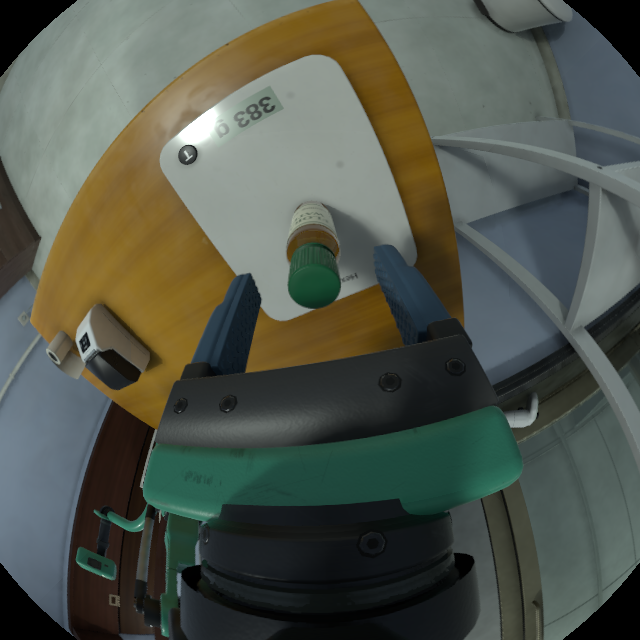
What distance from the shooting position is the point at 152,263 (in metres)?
0.23

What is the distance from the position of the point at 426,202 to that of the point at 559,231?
869 mm

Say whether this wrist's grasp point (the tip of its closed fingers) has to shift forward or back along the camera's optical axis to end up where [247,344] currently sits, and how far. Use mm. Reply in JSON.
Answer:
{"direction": "back", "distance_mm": 22}

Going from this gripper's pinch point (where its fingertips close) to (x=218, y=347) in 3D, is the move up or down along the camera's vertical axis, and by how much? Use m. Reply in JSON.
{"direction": "down", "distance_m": 0.033}

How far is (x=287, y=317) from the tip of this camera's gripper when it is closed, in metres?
0.15

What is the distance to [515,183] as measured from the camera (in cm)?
60.2

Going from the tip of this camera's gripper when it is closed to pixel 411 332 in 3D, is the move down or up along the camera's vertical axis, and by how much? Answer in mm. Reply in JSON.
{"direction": "down", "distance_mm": 27}

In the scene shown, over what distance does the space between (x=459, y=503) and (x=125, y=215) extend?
31.4 centimetres

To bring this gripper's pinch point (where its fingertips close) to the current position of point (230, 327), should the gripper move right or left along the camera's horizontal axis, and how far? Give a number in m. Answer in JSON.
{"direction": "left", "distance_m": 0.030}

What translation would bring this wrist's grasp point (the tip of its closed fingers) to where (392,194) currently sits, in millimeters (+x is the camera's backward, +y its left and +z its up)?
(-61, -64, 83)

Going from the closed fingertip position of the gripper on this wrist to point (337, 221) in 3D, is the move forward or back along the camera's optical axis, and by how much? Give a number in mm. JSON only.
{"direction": "forward", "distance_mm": 77}

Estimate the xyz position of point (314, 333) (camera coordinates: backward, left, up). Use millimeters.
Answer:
(-304, 7, -17)

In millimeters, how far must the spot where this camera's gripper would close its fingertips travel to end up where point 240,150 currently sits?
129

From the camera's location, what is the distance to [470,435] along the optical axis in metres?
0.03

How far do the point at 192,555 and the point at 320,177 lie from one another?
0.45 meters

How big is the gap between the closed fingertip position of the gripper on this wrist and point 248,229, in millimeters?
113

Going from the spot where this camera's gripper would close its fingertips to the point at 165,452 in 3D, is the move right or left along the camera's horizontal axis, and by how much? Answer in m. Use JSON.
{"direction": "left", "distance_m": 0.031}

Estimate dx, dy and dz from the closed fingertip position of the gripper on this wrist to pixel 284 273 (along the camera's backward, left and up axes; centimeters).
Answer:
(-10.8, 3.1, 2.1)

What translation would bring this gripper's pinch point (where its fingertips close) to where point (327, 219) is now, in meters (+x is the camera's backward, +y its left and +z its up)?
(-0.028, -0.008, 0.042)

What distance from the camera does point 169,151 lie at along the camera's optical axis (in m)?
0.14
